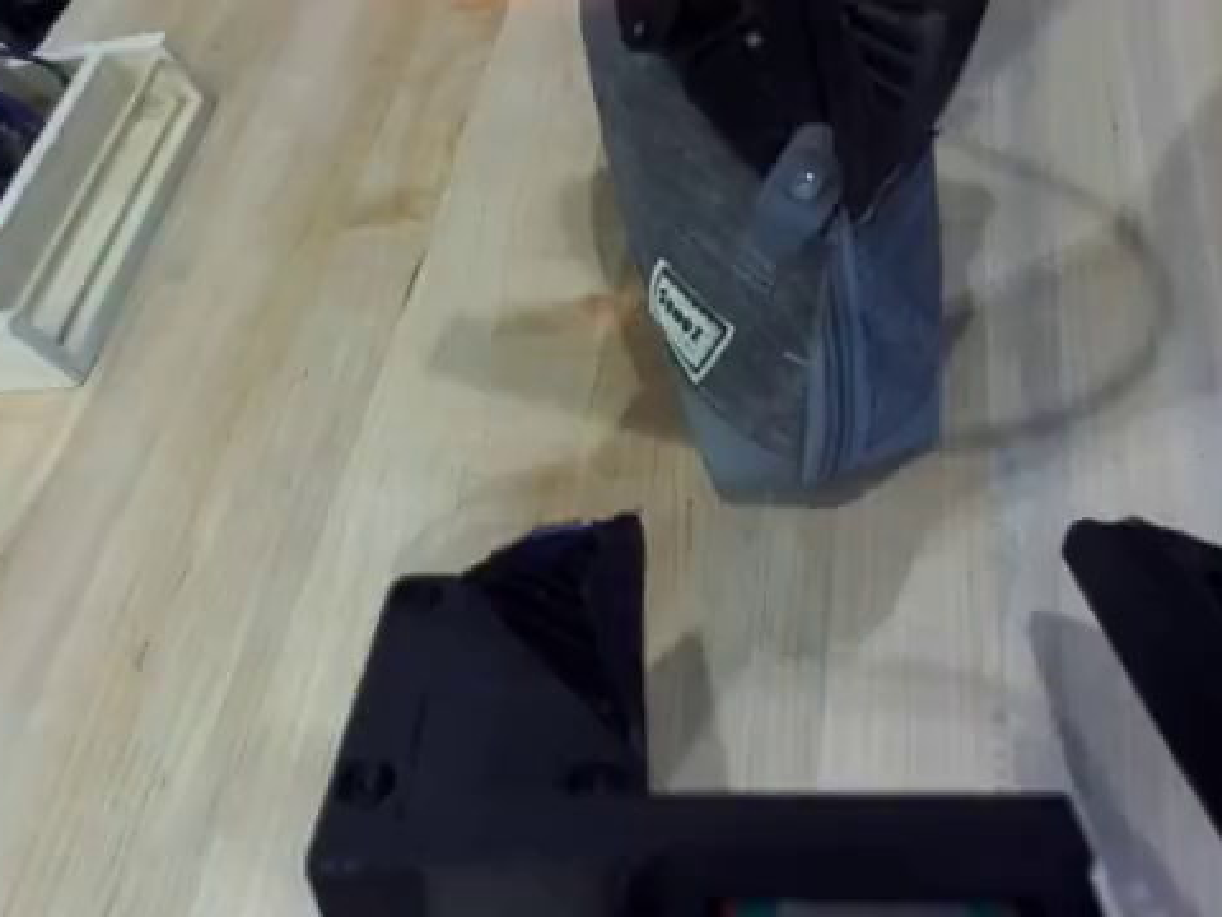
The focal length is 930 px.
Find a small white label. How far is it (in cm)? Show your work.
Location: (696, 329)
Endpoints: (649, 290), (717, 358)
Apparent size = √((717 − 649)² + (358 − 290)²) = 96 px
Physical size ≈ 2.8 cm
Distance = focal length × physical size / apparent size = 930 × 2.8 / 96 = 27.1 cm
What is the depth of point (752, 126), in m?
0.226
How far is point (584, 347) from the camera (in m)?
0.349
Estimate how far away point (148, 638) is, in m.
0.328
